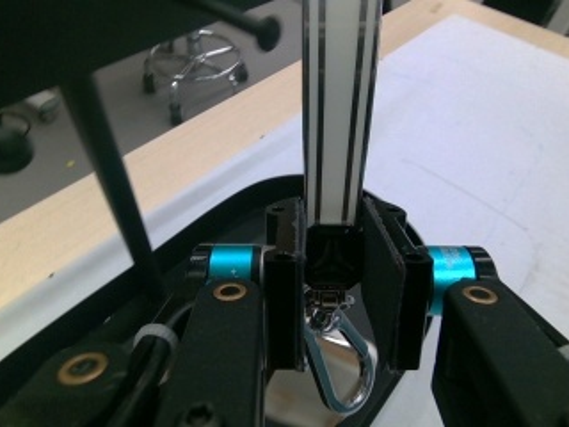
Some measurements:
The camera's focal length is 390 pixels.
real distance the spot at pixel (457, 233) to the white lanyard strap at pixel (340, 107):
0.254 metres
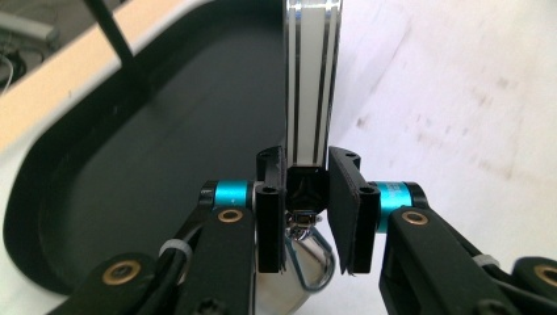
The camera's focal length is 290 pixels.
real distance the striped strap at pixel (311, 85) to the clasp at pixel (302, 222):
0.046 metres
